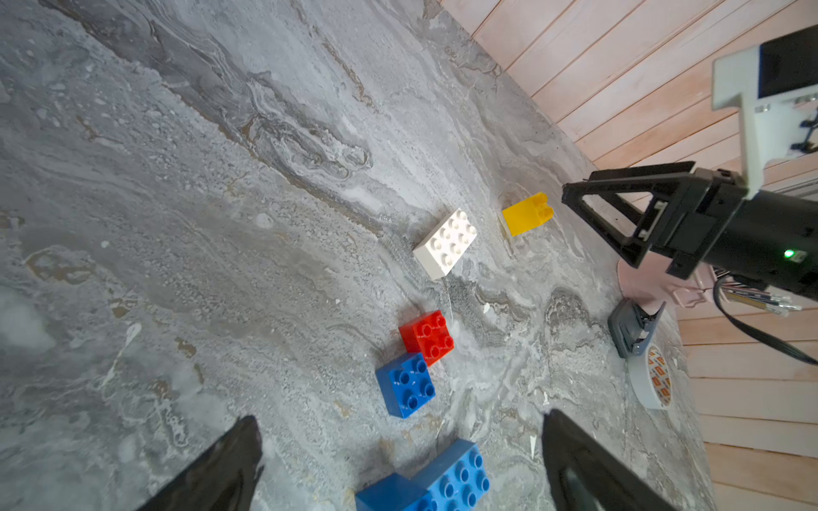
Judging sizes from this photo as if everything were the same distance away, would you underestimate or overestimate the size of the yellow brick at (x=527, y=215) relative to the blue brick at (x=404, y=384)?
A. overestimate
B. underestimate
Answer:
B.
Starting your eye at the yellow brick at (x=527, y=215) in the image and moving it to the blue brick at (x=404, y=384), does your gaze move left or right?
A. right
B. left
Answer:
B.
Towing the yellow brick at (x=527, y=215) and the blue brick at (x=404, y=384) away from the lens together, is the yellow brick at (x=527, y=215) the trailing one?
A. yes
B. no
Answer:
B.
Numbering them 1 and 2 from the right in this photo, which gets number 1, the blue brick at (x=404, y=384) or the yellow brick at (x=527, y=215)?
A. the yellow brick
B. the blue brick
Answer:
A.
